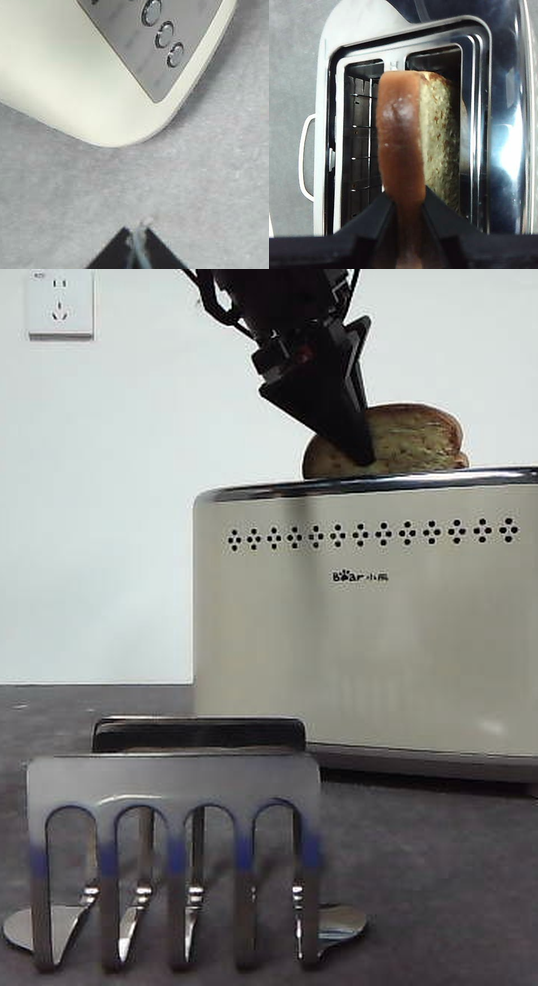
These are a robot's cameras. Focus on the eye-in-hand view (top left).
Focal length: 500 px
The spot at <220, 200> further away than the spot at <133, 39>? Return JSON.
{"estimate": true}
is the spot at <88, 156> closer than 9 inches to the camera
Return JSON.
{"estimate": false}
What's the straight distance from the spot at <88, 156> over to the spot at <220, 200>, in inches? Return JSON.
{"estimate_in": 3.8}
Along the viewing direction, how far away is the spot at <197, 27>, in inches? Return JSON.
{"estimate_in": 10.8}
How far is the spot at <197, 27> located from the spot at <177, 133>, in inches? Return JSON.
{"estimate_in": 3.0}
